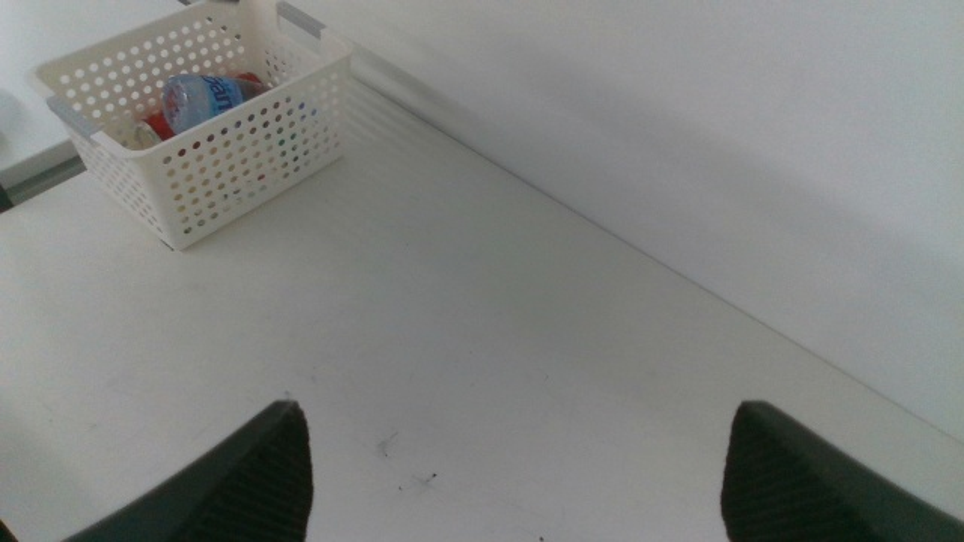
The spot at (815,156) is 0.217 m above the table.
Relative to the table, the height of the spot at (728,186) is 0.146 m.
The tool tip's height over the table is 0.456 m.
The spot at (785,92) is 0.256 m above the table.
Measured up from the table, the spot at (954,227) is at 0.219 m.
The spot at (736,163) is 0.172 m above the table.
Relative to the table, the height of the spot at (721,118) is 0.206 m.
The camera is 0.566 m above the table.
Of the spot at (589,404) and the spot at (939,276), the spot at (589,404) is lower.
